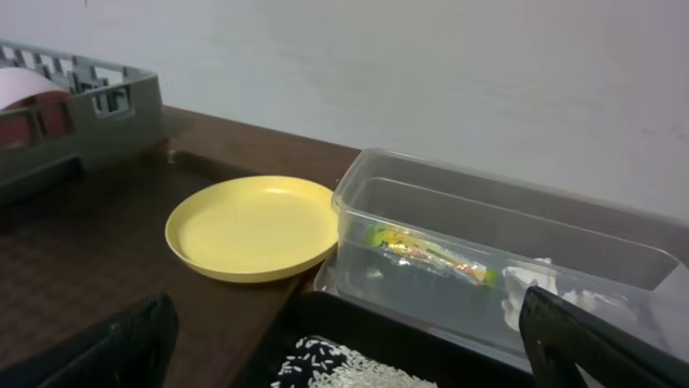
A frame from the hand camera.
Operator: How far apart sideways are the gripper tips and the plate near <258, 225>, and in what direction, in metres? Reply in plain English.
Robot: To line the gripper up with the plate near <258, 225>, it needs to move 0.095 metres left.
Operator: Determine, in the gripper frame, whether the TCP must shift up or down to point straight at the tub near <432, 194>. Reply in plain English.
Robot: For pointing at the tub near <432, 194>, the required vertical shift in gripper coordinates is down.
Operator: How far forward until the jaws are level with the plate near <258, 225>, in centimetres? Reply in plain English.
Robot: Only counting the approach direction, the plate near <258, 225> is forward of the fingertip plane by 27.0 centimetres.
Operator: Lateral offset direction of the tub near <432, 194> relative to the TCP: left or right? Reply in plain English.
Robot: Measured against the claw, the tub near <432, 194> lies right.
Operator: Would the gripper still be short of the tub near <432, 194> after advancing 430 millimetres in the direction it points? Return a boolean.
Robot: False
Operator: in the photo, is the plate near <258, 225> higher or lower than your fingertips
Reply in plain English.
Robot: In the photo, the plate near <258, 225> appears higher than the fingertips.
